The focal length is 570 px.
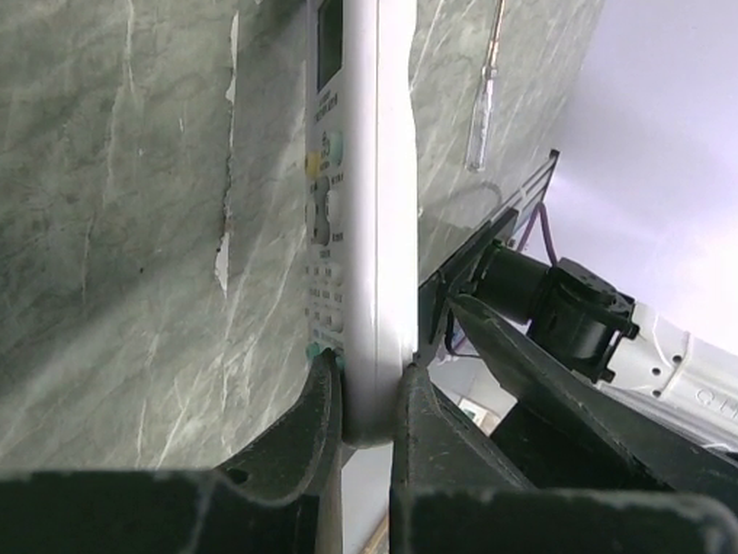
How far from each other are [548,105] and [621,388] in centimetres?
28.9

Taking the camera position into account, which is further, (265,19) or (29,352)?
(265,19)

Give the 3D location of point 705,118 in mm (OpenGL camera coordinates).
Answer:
(393, 185, -645)

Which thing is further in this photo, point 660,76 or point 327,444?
point 660,76

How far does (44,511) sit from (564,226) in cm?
81.6

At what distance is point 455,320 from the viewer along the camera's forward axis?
528 millimetres

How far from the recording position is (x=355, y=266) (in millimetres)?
131

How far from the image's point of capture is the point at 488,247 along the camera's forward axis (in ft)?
1.73

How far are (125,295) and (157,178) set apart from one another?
3.3cm

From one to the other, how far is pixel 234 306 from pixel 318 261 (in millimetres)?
63

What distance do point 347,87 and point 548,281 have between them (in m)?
0.40

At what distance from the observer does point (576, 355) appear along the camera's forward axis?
1.552 ft

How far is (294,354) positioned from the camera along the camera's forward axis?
268 mm

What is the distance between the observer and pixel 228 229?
0.18 meters

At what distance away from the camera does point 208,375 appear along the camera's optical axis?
0.686 feet

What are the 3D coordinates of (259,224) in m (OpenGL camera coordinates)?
(-0.037, 0.018, -0.198)

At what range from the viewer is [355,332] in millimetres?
131

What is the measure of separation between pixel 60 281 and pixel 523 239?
2.350 feet

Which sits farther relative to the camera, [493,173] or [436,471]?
[493,173]

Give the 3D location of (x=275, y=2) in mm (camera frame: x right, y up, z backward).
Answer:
(-25, 75, -161)

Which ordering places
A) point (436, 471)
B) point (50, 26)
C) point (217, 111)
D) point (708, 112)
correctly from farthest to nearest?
point (708, 112), point (217, 111), point (50, 26), point (436, 471)

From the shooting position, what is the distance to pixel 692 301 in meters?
0.74

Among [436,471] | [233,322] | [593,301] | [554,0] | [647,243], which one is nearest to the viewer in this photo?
[436,471]
